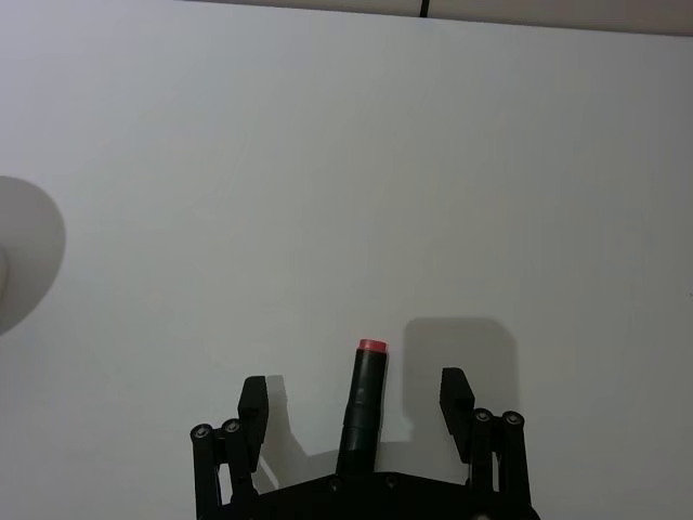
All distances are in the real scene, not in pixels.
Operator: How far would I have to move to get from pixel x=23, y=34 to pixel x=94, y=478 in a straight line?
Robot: about 26.6 cm
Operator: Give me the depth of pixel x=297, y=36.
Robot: about 26.2 cm
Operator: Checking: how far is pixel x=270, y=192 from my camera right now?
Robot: about 22.8 cm
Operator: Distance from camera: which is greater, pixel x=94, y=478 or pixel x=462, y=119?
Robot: pixel x=462, y=119
